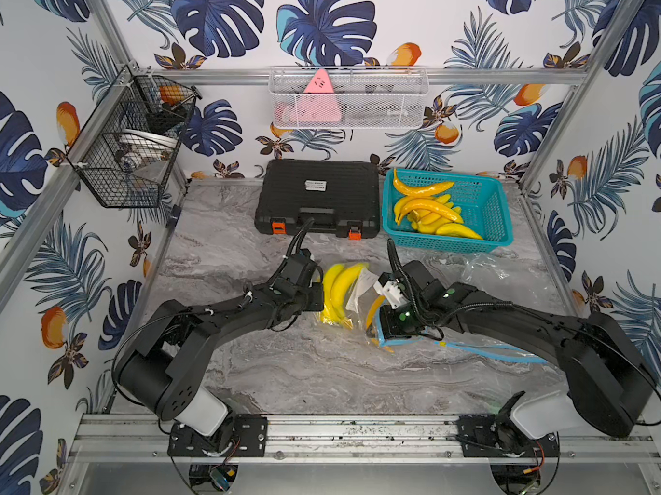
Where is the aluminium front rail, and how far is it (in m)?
(392, 442), 0.761 m
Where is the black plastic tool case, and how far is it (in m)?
(315, 198), 1.103 m
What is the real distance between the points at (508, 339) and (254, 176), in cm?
97.8
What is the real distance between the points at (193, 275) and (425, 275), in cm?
65.7
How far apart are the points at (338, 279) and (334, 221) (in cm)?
20.2
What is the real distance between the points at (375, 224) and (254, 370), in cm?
50.0
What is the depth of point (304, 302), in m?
0.797
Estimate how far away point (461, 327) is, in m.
0.622
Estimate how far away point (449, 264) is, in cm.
103.8
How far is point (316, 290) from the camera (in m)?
0.839
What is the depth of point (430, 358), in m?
0.869
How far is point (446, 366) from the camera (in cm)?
85.8
